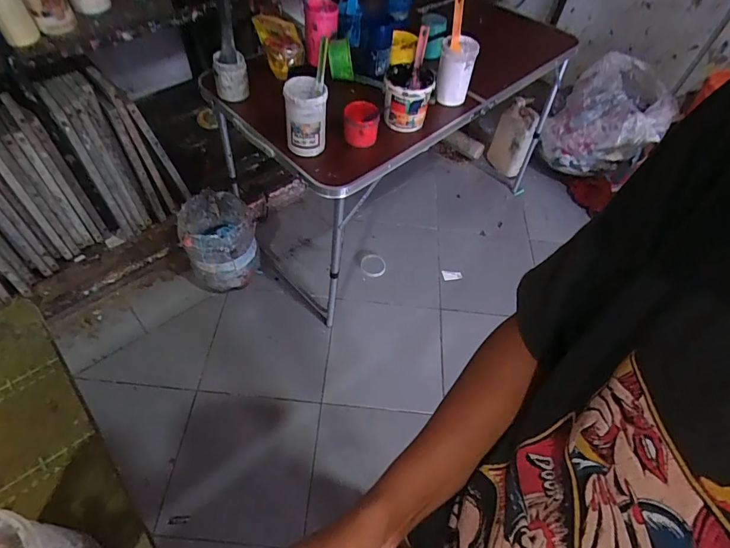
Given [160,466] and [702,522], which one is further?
[160,466]

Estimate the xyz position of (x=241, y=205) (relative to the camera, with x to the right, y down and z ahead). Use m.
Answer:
(-0.436, -0.242, 1.520)

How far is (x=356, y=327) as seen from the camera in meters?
1.541

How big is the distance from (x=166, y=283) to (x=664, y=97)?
80.43 inches

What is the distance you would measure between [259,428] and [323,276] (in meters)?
0.612

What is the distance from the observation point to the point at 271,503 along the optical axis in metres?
1.227

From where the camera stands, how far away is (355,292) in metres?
1.619

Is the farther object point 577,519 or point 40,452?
point 40,452

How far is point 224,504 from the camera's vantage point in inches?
47.59

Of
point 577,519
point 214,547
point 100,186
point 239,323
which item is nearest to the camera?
point 577,519

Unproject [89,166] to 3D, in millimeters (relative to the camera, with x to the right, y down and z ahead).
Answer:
(-801, -313, 1250)

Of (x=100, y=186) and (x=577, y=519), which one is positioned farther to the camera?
(x=100, y=186)

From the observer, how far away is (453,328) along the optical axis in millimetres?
1598

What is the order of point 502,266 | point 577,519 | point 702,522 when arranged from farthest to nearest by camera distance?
1. point 502,266
2. point 577,519
3. point 702,522

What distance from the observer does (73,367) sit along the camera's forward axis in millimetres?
1350

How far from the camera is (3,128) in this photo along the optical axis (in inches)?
42.95

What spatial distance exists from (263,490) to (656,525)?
1226mm

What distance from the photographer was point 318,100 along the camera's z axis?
899 mm

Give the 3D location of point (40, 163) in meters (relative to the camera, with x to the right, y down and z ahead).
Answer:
(-0.907, -0.308, 1.204)

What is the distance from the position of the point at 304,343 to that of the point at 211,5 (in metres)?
1.039

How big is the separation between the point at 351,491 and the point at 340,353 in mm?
425

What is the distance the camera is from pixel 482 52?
3.553 feet

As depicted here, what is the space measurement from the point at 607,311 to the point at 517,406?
114mm
